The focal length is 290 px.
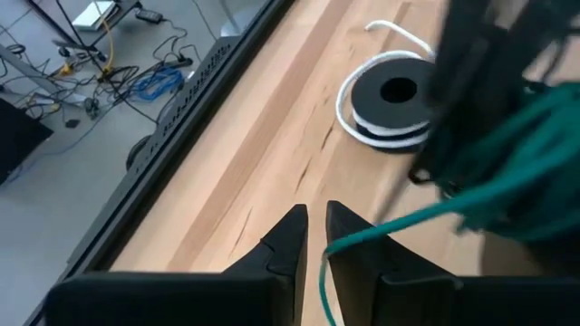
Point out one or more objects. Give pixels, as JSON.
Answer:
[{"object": "teal cord", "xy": [331, 248]}]

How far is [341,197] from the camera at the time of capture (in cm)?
21.5

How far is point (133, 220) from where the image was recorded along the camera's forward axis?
0.836 feet

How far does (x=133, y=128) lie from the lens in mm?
1627

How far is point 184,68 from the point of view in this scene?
1.754 m

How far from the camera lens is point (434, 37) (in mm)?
270

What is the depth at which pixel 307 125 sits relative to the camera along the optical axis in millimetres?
261

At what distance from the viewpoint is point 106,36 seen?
2.187m

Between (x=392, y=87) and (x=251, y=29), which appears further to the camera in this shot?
(x=251, y=29)

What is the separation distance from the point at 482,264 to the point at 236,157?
200 mm

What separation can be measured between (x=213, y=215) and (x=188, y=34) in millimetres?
2068

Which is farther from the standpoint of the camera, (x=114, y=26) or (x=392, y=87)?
(x=114, y=26)

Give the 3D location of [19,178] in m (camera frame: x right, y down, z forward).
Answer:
(-1.605, 0.077, 1.708)

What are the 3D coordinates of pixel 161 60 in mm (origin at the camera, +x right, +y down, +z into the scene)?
(-850, -688, 1900)

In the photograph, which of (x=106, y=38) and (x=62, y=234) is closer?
(x=62, y=234)

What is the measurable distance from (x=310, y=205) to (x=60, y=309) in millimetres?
190

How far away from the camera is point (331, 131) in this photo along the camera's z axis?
0.819ft

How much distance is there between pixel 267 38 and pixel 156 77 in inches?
67.19
